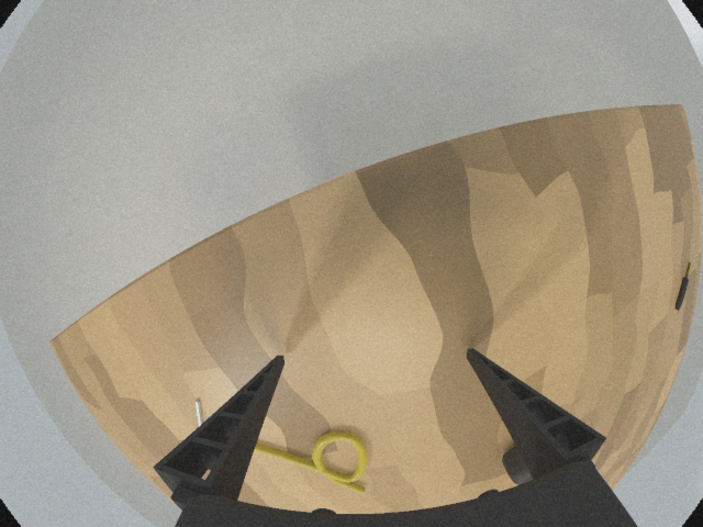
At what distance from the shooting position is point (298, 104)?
2.213 ft

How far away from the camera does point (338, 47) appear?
2.059ft

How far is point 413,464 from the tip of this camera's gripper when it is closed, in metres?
0.11

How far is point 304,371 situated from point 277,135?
0.74m

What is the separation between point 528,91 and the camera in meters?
0.63

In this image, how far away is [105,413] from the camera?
16.0cm

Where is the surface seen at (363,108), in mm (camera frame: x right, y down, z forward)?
(34, -453, 674)

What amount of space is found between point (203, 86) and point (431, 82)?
0.75m

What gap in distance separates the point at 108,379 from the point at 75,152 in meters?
1.43

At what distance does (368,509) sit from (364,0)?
1202mm

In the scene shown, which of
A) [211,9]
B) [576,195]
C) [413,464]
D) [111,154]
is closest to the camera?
[576,195]

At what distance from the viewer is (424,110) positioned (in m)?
0.67

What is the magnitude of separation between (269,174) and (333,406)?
719 millimetres

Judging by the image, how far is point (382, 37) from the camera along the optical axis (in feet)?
2.02

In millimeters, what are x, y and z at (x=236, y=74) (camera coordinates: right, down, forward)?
(-376, -621, 648)

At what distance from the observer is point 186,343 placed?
0.13 meters

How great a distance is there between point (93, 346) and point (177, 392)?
10.0 centimetres

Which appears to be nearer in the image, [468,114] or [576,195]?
[576,195]

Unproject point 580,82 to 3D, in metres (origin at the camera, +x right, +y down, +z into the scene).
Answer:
(0.932, -0.735, 0.590)

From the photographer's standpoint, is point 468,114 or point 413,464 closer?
point 413,464

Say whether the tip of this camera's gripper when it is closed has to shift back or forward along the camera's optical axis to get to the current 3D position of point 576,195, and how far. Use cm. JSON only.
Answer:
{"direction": "back", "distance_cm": 1.7}

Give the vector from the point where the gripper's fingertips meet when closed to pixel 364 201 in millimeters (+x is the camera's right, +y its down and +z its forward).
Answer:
(-8, -75, -12)

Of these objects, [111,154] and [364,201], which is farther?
[111,154]

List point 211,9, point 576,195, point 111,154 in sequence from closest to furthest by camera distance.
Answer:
1. point 576,195
2. point 211,9
3. point 111,154

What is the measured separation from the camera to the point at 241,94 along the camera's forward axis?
66.6 cm

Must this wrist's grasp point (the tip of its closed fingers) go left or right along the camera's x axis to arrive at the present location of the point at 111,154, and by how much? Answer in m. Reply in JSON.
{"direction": "left", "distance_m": 1.012}

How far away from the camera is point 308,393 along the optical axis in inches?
5.31
